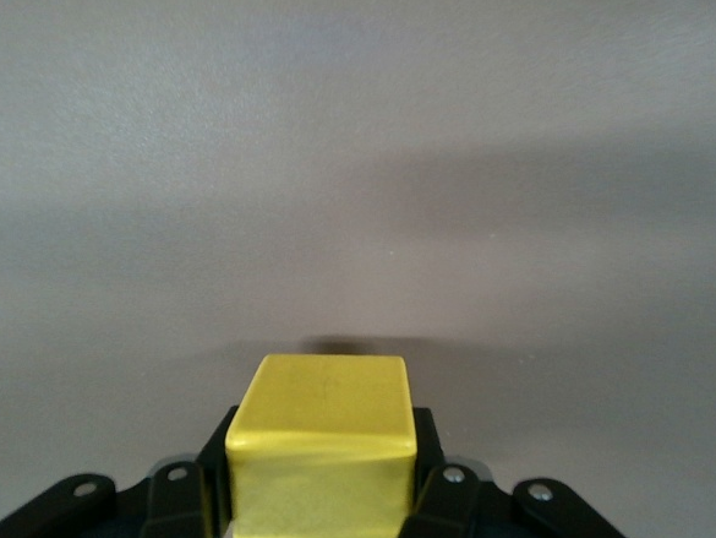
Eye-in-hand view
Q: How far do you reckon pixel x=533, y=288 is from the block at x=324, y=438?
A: Best guess: 9.7 centimeters.
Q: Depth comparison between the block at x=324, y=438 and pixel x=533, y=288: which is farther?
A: That's pixel x=533, y=288.
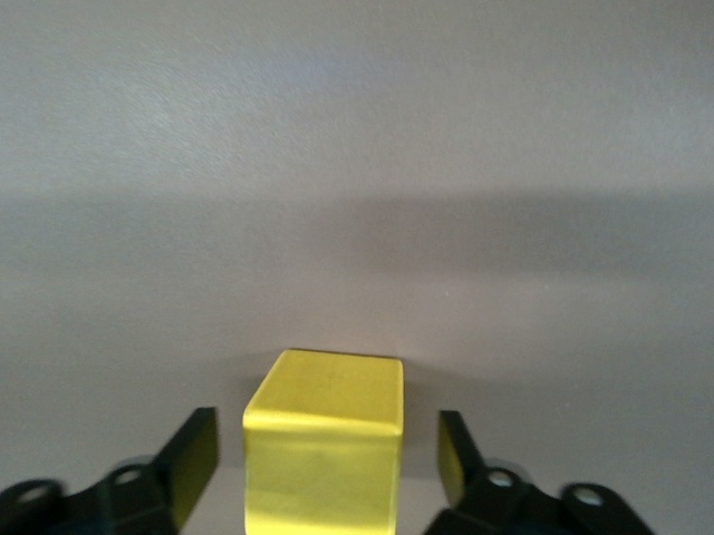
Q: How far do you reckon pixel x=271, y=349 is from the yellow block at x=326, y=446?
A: Best guess: 5.8 centimeters.
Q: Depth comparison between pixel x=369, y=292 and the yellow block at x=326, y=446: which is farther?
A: That's pixel x=369, y=292.
